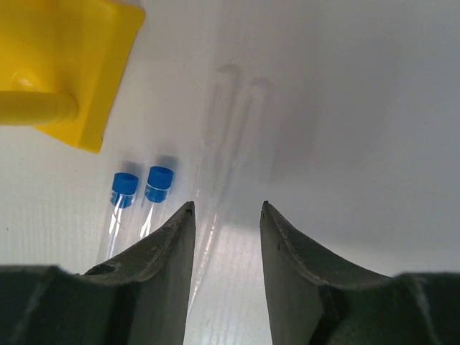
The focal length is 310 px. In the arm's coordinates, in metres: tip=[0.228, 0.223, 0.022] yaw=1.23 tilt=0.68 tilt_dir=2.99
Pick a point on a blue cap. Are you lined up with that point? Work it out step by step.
Blue cap: pixel (162, 174)
Spot straight below the gripper: (232, 197)
Offset right in the picture ~ -0.035 m
Offset up in the picture ~ 0.013 m
Picture right, in the arm's axes = (cos(yaw), sin(yaw)) = (cos(1.23), sin(1.23)) = (0.334, 0.942)
Picture up, in the arm's axes = (-sin(yaw), cos(yaw)) = (-0.942, 0.334)
Move = offset right * picture right + offset up * picture up = -0.035 * (0.334, 0.942) + 0.013 * (-0.942, 0.334) = (-0.024, -0.029) m
Target = tip + move = (0.228, 0.223) + (-0.024, -0.029) = (0.204, 0.194) m
Length of the move = sqrt((-0.024)**2 + (-0.029)**2) = 0.038 m
Lined up (within 0.02 m)? 0.038 >= 0.02, so no
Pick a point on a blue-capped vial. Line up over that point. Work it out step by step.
Blue-capped vial: pixel (115, 235)
Spot straight below the gripper: (232, 197)
Offset right in the picture ~ -0.069 m
Offset up in the picture ~ -0.027 m
Picture right, in the arm's axes = (cos(yaw), sin(yaw)) = (cos(1.23), sin(1.23)) = (0.334, 0.942)
Picture up, in the arm's axes = (-sin(yaw), cos(yaw)) = (-0.942, 0.334)
Move = offset right * picture right + offset up * picture up = -0.069 * (0.334, 0.942) + (-0.027) * (-0.942, 0.334) = (0.002, -0.074) m
Target = tip + move = (0.228, 0.223) + (0.002, -0.074) = (0.230, 0.149) m
Length of the move = sqrt(0.002**2 + (-0.074)**2) = 0.074 m
Lined up before the move (within 0.02 m)? 0.074 >= 0.02, so no
